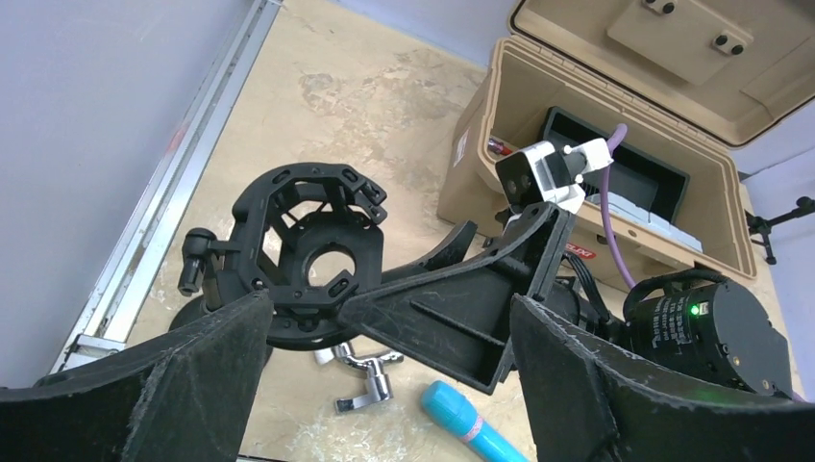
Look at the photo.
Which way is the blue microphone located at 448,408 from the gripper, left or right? Right.
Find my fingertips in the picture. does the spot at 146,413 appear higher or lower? Lower.
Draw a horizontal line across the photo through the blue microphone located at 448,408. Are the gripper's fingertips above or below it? Above.
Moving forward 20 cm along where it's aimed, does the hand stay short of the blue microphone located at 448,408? No.
